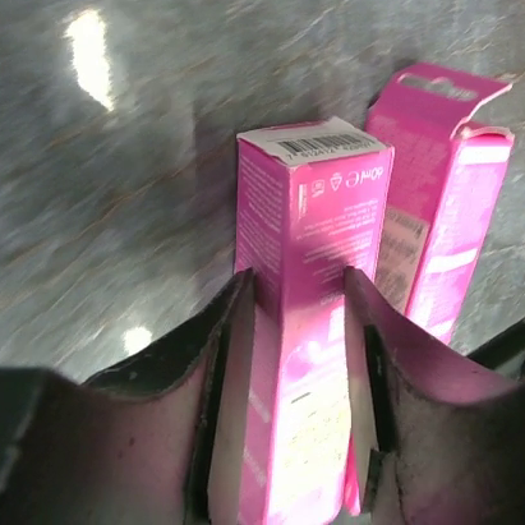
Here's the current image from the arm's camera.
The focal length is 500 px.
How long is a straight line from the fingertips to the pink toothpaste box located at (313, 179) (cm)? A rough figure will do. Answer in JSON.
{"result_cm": 4}

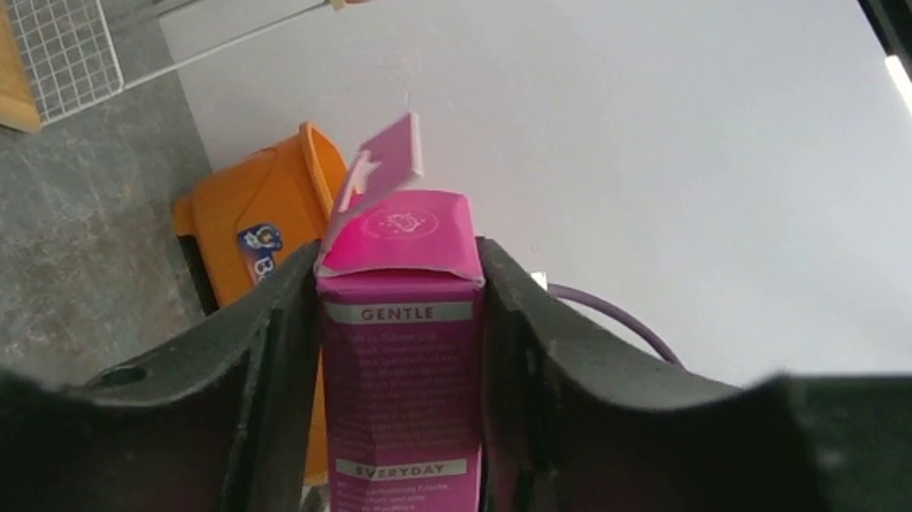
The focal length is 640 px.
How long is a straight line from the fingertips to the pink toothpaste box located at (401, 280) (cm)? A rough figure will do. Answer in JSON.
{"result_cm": 3}

